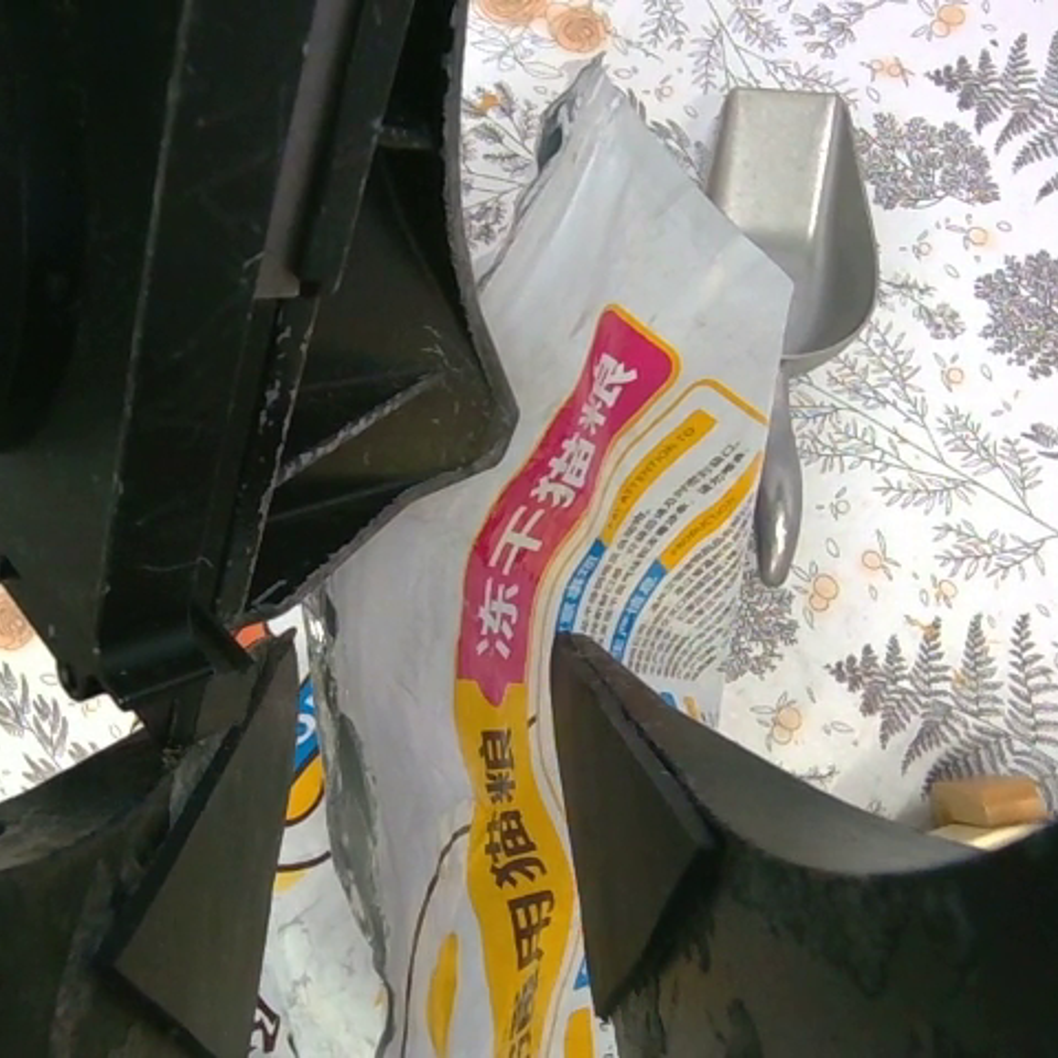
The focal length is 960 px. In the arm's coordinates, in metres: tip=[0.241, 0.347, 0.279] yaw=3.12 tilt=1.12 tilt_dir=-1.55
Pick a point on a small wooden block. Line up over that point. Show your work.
Small wooden block: pixel (999, 799)
Going straight down, the gripper lands at: (478, 734)
Offset right in the picture ≈ 0.195 m
Offset up in the picture ≈ -0.026 m
Picture right, in the arm's axes = (cos(yaw), sin(yaw)) = (cos(3.12), sin(3.12)) = (-1.000, 0.022)
Picture up, in the arm's axes = (-sin(yaw), cos(yaw)) = (-0.022, -1.000)
Move = offset right · picture right + offset up · picture up = 0.195 · (-1.000, 0.022) + (-0.026) · (-0.022, -1.000) = (-0.194, 0.030) m
Goal = tip + move = (0.241, 0.347) + (-0.194, 0.030) = (0.047, 0.377) m
Distance to move = √((-0.194)² + 0.030²) = 0.196 m
Lined up already (within 0.02 m)? 0.196 ≥ 0.02, so no
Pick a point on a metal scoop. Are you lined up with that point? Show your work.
Metal scoop: pixel (785, 186)
Going straight down, the gripper lands at: (478, 734)
Offset right in the picture ≈ 0.149 m
Offset up in the picture ≈ 0.252 m
Picture right, in the arm's axes = (cos(yaw), sin(yaw)) = (cos(3.12), sin(3.12)) = (-1.000, 0.022)
Picture up, in the arm's axes = (-sin(yaw), cos(yaw)) = (-0.022, -1.000)
Move = offset right · picture right + offset up · picture up = 0.149 · (-1.000, 0.022) + 0.252 · (-0.022, -1.000) = (-0.155, -0.249) m
Goal = tip + move = (0.241, 0.347) + (-0.155, -0.249) = (0.086, 0.098) m
Distance to move = √((-0.155)² + (-0.249)²) = 0.293 m
Lined up (within 0.02 m)? 0.293 ≥ 0.02, so no
